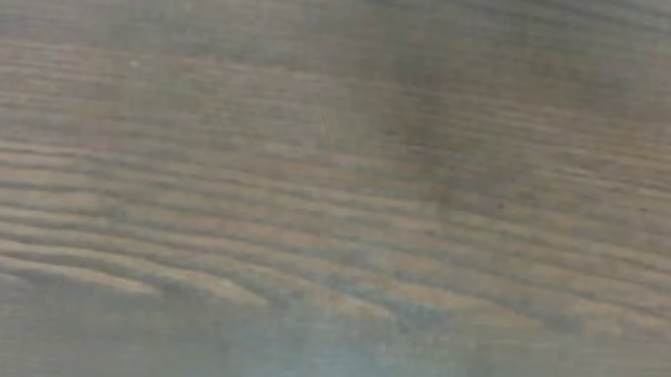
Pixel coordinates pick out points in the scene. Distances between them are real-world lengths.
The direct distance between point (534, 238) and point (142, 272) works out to 226mm.
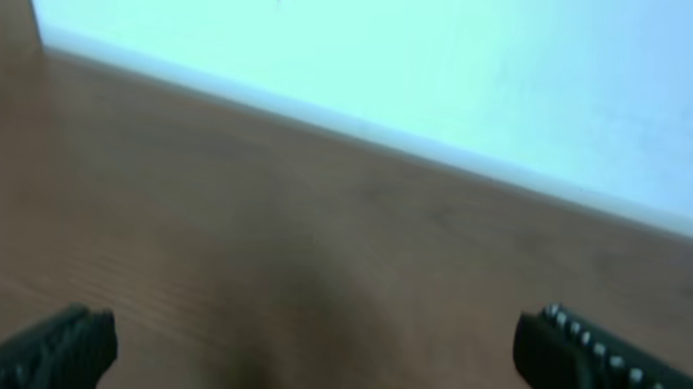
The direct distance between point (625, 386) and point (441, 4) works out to 486mm.
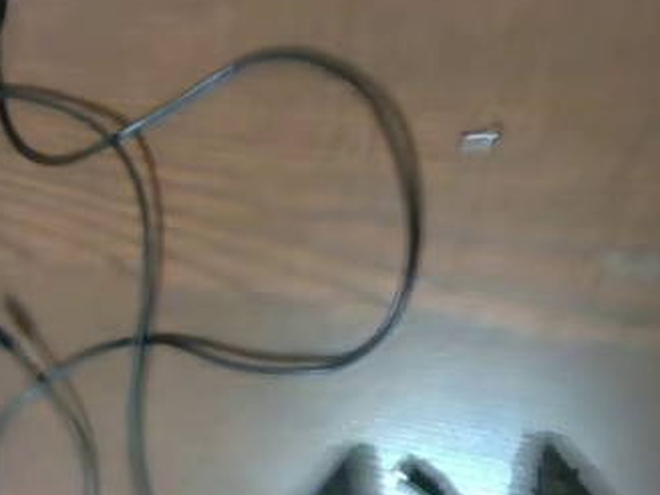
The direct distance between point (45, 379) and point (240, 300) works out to 171mm.
